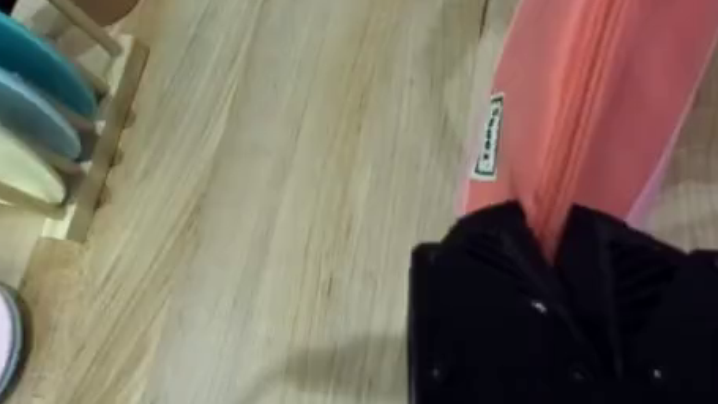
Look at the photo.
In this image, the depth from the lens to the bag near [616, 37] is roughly 0.16 m.
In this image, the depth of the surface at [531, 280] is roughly 0.13 m.
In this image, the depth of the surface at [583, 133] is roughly 0.16 m.
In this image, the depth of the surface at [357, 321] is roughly 0.28 m.
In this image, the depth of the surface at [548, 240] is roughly 0.16 m.
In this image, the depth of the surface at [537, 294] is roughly 0.12 m.
